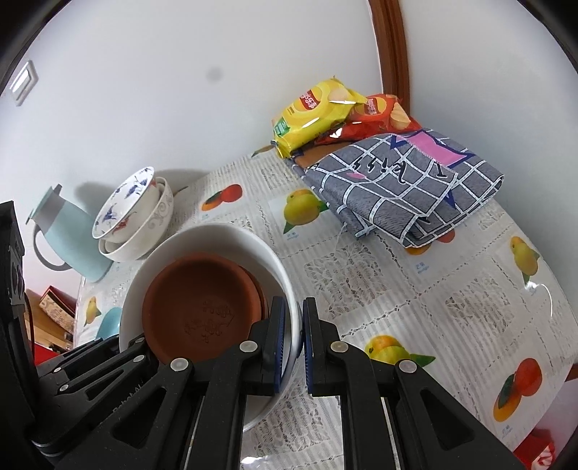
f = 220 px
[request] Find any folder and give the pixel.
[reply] Not in this picture.
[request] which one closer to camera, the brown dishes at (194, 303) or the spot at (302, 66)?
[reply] The brown dishes at (194, 303).
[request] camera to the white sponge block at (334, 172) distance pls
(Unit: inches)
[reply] Not in the image.
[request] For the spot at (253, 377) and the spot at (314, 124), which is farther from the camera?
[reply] The spot at (314, 124).
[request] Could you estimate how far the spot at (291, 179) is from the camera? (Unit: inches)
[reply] 14.5 inches.
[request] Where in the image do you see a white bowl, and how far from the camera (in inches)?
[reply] (202, 238), 5.3 inches
